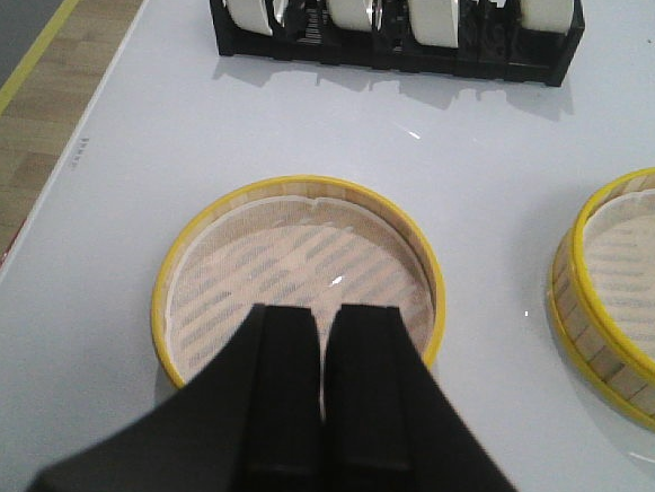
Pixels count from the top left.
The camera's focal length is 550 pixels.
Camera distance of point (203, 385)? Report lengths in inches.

3.3 inches

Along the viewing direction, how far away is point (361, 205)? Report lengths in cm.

47.7 centimetres

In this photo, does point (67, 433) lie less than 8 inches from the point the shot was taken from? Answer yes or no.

no

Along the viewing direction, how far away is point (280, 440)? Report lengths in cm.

7.6 centimetres

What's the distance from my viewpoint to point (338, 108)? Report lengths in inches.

23.9 inches

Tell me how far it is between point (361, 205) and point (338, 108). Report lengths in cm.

17.5 centimetres

